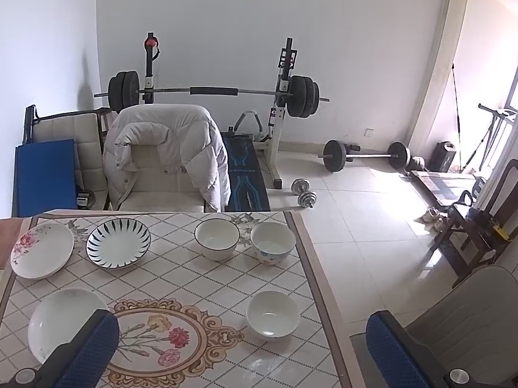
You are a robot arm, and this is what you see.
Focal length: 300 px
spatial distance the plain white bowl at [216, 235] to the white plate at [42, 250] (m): 0.513
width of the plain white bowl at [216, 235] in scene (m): 0.113
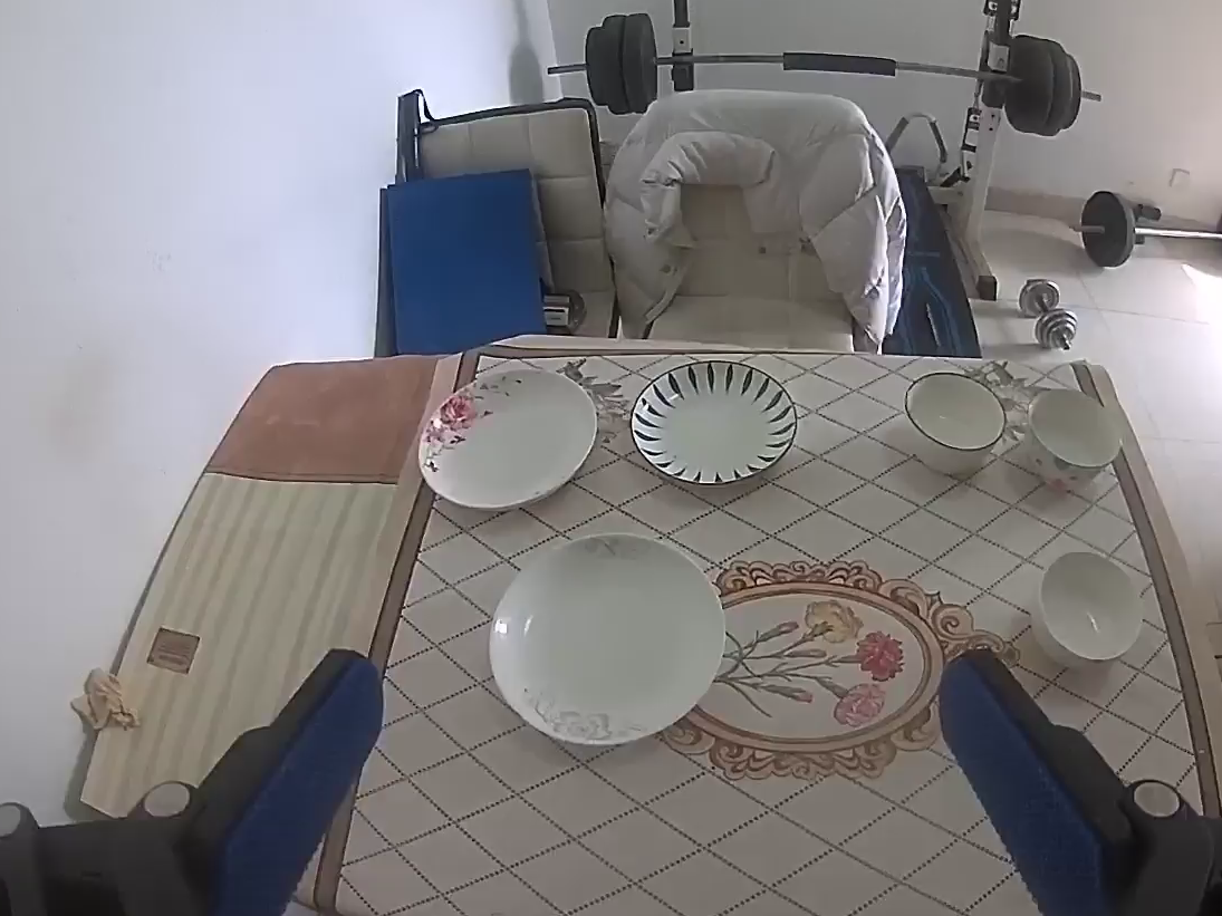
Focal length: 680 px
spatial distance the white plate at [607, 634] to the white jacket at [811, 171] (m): 0.943
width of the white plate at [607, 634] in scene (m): 0.215
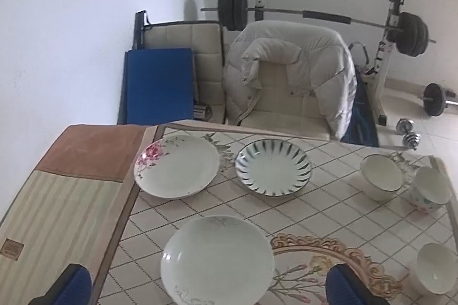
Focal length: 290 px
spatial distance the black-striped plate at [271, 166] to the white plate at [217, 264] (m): 0.279
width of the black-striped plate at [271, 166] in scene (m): 0.186
